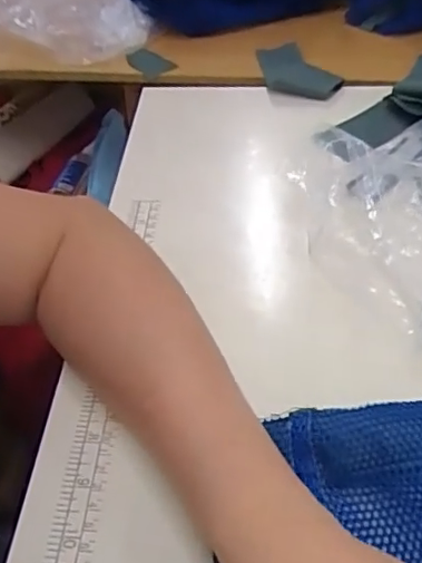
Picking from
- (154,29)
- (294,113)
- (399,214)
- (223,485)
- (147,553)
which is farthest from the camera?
(154,29)

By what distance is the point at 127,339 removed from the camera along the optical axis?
0.308m

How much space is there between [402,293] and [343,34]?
0.402 m

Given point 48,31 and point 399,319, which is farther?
point 48,31

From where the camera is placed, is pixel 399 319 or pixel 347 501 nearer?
pixel 347 501

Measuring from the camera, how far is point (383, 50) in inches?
25.24

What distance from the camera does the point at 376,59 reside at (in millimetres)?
625

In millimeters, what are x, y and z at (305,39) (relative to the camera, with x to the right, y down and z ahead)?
(101, -257, 653)

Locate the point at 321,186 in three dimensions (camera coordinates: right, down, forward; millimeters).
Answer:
(82, -71, 459)

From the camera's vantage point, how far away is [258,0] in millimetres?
698

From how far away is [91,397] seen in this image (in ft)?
1.186

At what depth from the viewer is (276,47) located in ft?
2.065

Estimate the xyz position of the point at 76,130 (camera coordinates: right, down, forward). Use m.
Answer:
(-0.186, -0.207, 0.857)

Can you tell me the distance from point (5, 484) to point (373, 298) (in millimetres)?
575

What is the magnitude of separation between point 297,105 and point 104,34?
212 mm

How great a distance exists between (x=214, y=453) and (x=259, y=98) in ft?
1.328

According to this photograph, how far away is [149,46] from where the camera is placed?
647mm

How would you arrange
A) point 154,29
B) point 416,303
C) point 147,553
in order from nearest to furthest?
point 147,553
point 416,303
point 154,29

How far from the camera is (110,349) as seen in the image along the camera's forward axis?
31.1 cm

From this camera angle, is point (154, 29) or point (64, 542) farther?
point (154, 29)

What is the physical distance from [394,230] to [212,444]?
224 millimetres

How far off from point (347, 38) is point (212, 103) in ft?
0.622

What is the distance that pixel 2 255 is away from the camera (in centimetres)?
32.1
